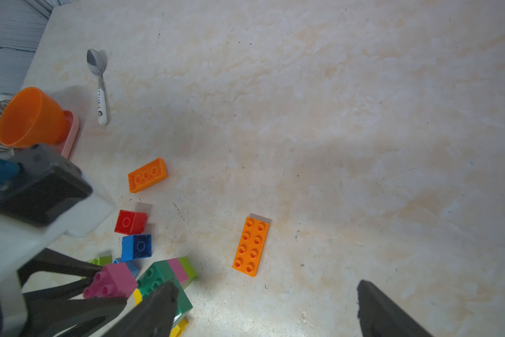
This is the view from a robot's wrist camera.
If this shot were printed on clear film and looked at from the back, would the blue square brick at (136, 243) appear on the left or right of the studs-up orange long brick at (257, 228)?
a. left
b. right
b. right
If someone looked at this image through the back of the sheet, on which side of the studs-up orange long brick at (257, 228) would they see the blue square brick at (136, 243), left or right?
a. right
b. left
a. right
